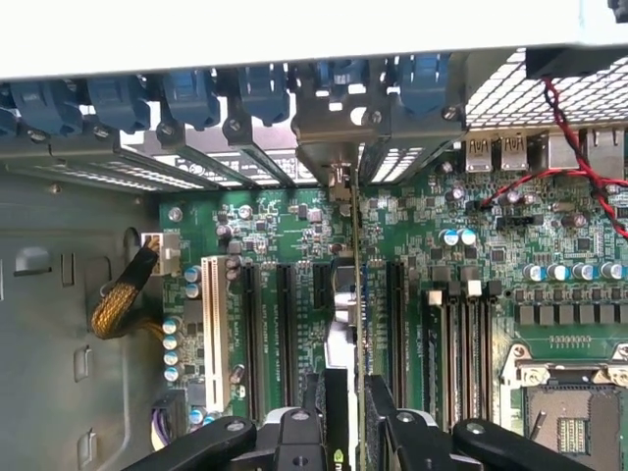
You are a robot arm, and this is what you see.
### Taking depth into account, what's the distance between the surface at column 487, row 93 and the gpu at pixel column 350, row 294 (m)?
~0.089 meters

### how far is it the surface at column 238, row 235 to the surface at column 271, row 250
Give it in m.
~0.021 meters

### Distance of the gpu at pixel column 350, row 294 from the lens (m)?
~0.154 meters

### What's the 3D distance the surface at column 205, row 143 to the surface at column 264, row 238 (m)?
~0.105 meters

